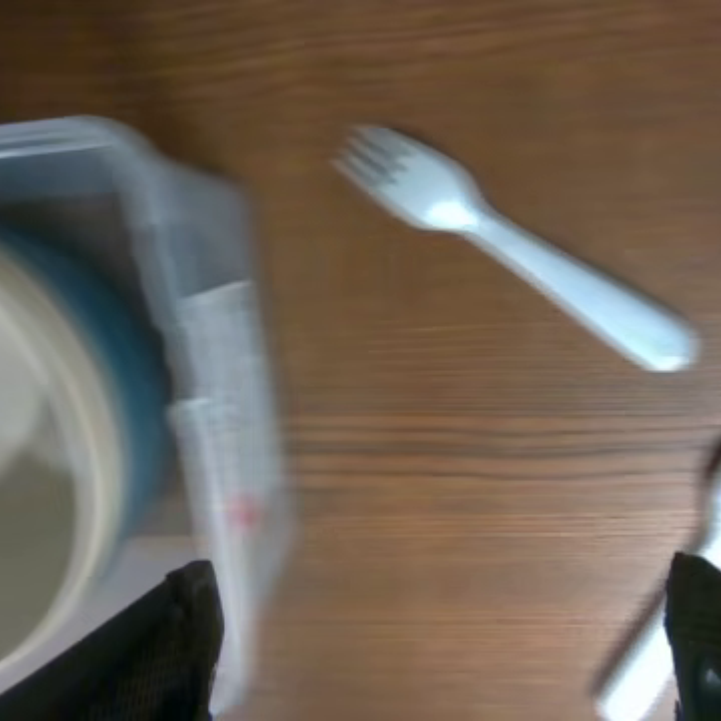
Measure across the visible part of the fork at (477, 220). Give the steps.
Physical span ≈ 16.5 cm
Edges: (348, 141), (695, 353)
Apparent span = √((695 - 348)² + (353 - 141)²) = 407 px
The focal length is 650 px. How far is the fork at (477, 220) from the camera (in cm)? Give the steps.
Depth = focal length × physical span / apparent span = 650 × 16.5 / 407 = 26.4 cm
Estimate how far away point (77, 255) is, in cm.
28.0
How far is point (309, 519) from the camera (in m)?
0.299
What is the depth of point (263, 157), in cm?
26.6
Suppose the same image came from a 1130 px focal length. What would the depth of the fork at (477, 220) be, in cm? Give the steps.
Depth = focal length × physical span / apparent span = 1130 × 16.5 / 407 = 45.8 cm
